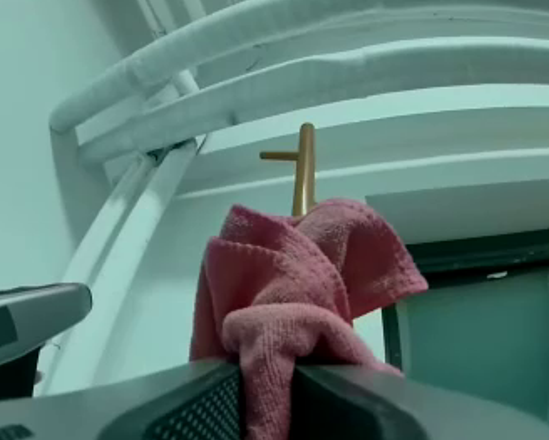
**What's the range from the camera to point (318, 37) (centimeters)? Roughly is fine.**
131 centimeters

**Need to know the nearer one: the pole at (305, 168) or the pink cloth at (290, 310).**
The pink cloth

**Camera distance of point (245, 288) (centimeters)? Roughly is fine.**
11 centimeters

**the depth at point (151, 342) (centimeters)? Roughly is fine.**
62 centimeters

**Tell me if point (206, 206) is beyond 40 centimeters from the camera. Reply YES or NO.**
YES

